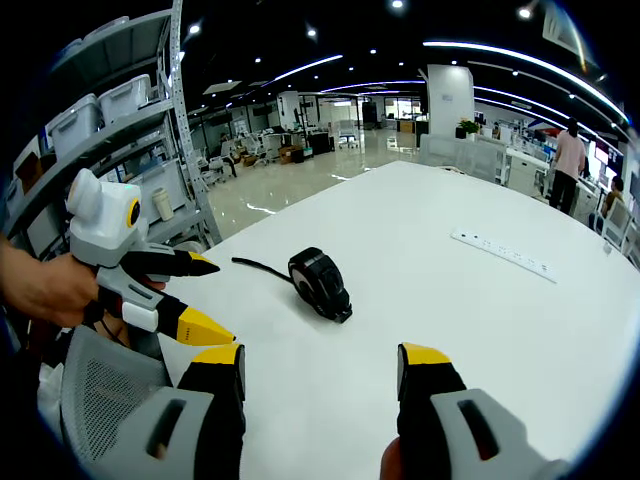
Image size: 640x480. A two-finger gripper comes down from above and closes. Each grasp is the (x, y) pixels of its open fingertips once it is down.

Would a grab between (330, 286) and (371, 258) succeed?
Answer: No

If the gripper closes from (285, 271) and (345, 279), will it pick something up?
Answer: Yes

